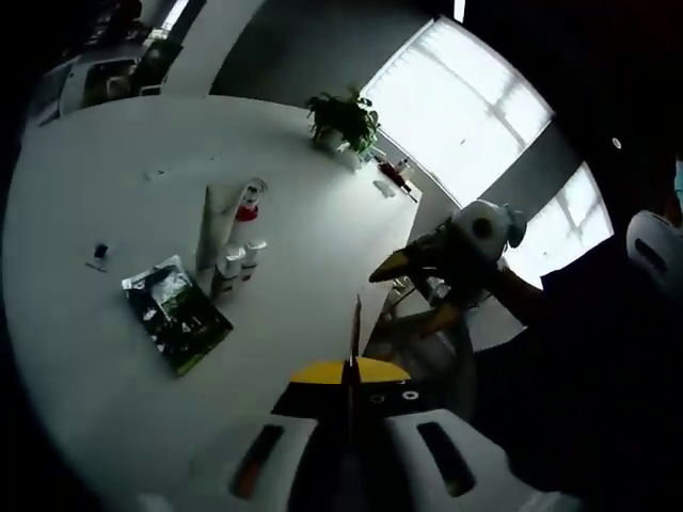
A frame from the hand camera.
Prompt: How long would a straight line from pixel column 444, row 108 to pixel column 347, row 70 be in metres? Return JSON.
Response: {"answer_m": 1.17}

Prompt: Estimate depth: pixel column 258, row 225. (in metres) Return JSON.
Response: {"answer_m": 0.46}

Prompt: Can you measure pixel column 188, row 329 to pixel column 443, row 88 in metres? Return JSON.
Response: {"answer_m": 2.74}

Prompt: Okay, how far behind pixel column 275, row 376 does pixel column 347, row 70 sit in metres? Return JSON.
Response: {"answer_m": 1.64}

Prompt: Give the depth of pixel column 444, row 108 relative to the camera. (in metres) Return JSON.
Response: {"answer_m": 1.86}

